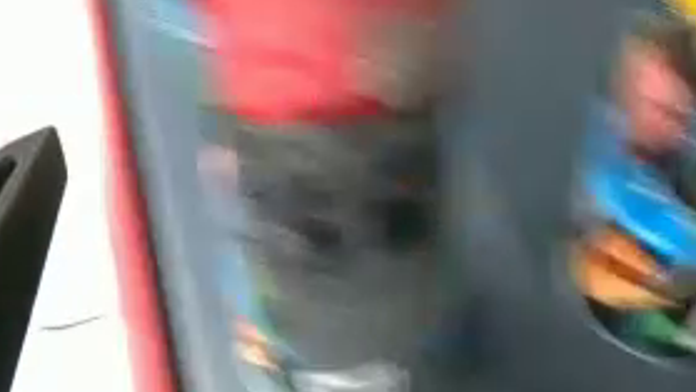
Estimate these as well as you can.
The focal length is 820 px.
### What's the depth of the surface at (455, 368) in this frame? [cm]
about 25.1cm

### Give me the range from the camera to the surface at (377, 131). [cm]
about 14.1cm

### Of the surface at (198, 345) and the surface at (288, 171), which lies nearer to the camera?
the surface at (288, 171)

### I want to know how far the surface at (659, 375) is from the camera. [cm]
about 24.7cm

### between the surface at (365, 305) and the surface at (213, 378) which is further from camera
the surface at (213, 378)

